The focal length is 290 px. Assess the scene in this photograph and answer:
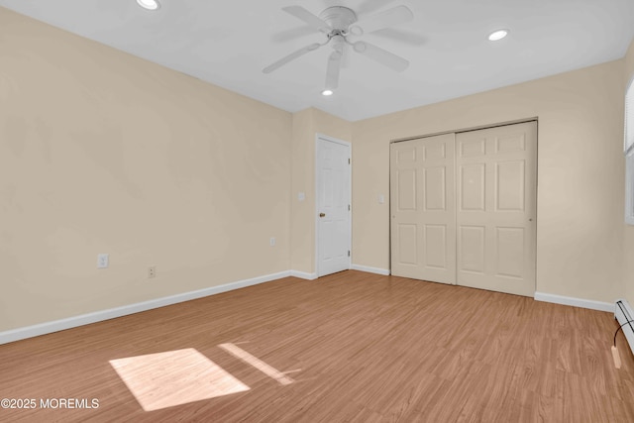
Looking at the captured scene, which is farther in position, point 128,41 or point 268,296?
point 268,296

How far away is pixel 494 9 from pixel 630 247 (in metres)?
2.33

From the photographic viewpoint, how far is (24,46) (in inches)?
90.4

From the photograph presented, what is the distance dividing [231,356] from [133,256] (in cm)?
159

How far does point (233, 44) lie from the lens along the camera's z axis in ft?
8.65

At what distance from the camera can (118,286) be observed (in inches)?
109

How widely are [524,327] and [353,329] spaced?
4.96 feet

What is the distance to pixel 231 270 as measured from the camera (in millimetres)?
3707

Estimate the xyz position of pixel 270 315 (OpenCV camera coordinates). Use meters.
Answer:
(-0.45, 1.02, 2.82)

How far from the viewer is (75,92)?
8.30 feet

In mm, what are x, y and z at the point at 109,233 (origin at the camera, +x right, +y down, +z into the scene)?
(-1954, 205, 2711)

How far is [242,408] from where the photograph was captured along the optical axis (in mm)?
1501

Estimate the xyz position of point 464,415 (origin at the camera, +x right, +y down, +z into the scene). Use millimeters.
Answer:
(743, 1031, 1455)

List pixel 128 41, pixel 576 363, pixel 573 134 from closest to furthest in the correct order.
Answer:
1. pixel 576 363
2. pixel 128 41
3. pixel 573 134

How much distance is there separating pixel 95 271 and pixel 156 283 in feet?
1.84

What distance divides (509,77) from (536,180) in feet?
4.01

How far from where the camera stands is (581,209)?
304cm

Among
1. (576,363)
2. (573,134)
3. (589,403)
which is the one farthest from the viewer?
(573,134)

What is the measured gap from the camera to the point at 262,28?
7.91ft

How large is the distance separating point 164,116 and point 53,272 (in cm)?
178

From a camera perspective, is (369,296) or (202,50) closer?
(202,50)

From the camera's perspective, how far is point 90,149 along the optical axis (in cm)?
260

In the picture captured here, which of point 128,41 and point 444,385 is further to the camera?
point 128,41
